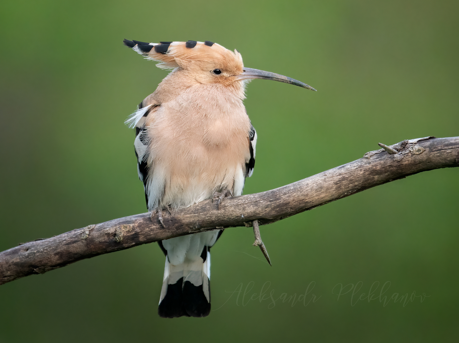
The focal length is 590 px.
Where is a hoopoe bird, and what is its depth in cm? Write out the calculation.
Location: (194, 152)
Opposite edges: (181, 315), (201, 42)
Span in pixels = √((201 - 181)² + (315 - 42)²) = 274 px
Actual span ≈ 18.8 cm
Depth = focal length × actual span / span in pixels = 590 × 18.8 / 274 = 40.5 cm
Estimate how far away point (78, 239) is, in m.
0.378
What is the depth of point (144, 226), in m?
0.379
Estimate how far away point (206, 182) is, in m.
0.399
